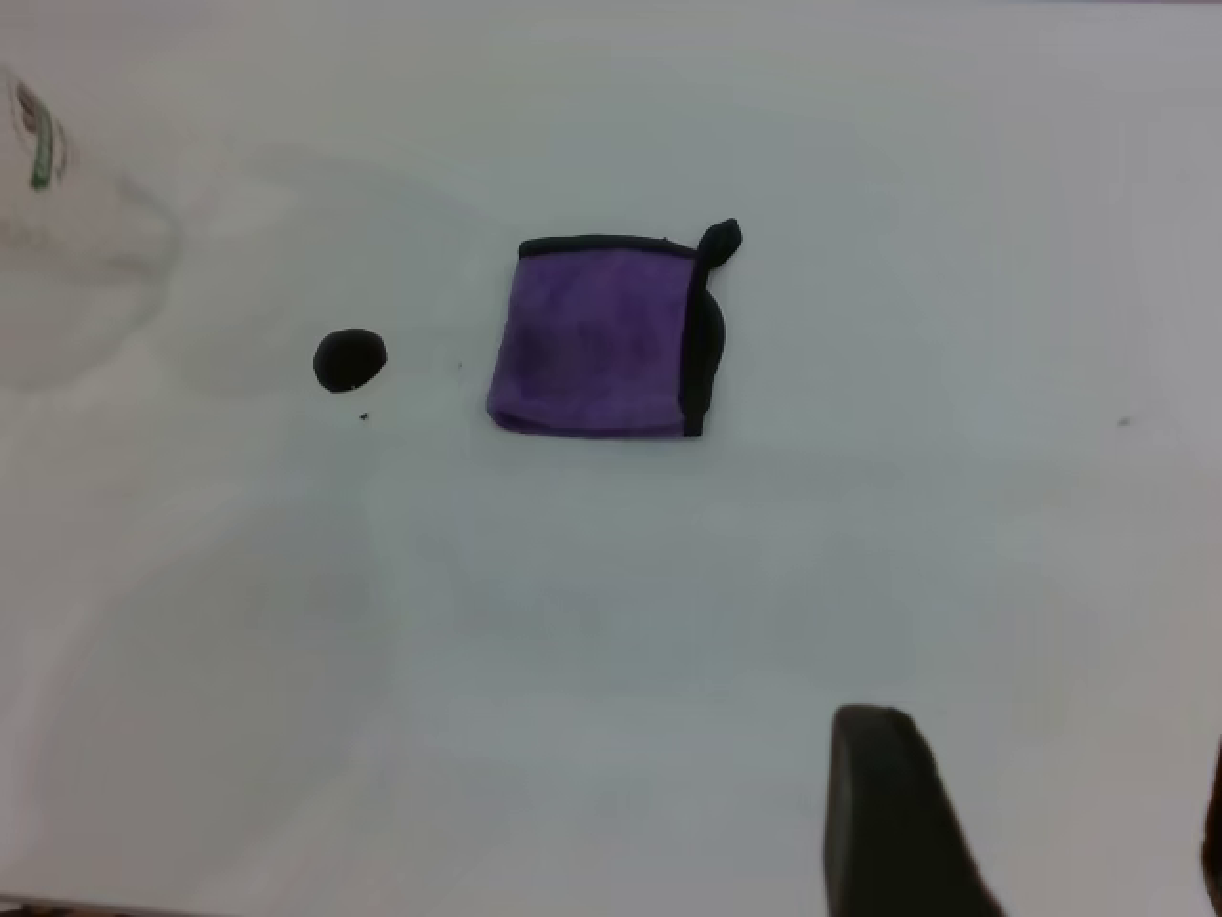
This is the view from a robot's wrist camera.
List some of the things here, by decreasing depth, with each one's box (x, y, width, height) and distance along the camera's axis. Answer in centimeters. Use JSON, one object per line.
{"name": "black round object", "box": [313, 329, 75, 63], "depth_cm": 61.1}
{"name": "purple folded cloth", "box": [487, 220, 256, 219], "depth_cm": 59.7}

